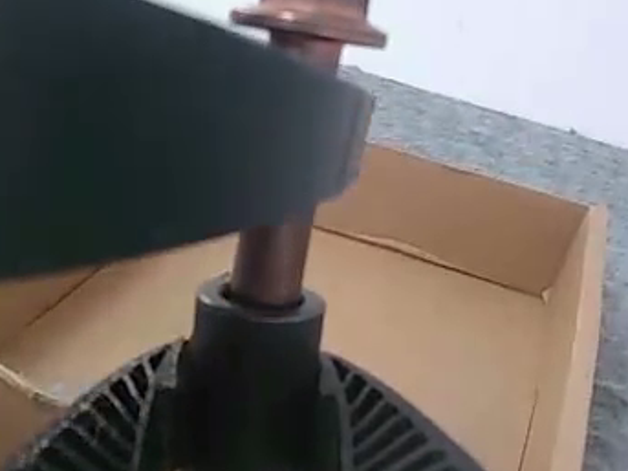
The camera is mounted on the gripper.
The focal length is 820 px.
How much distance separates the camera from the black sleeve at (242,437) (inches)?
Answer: 4.4 in.
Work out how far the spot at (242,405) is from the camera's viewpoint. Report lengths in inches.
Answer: 4.3 in.
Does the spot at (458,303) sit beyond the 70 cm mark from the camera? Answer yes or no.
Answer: No.
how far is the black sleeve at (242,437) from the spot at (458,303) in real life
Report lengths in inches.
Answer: 7.0 in.
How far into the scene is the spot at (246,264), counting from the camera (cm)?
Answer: 10.9 cm.
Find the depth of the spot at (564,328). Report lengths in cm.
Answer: 23.2 cm.
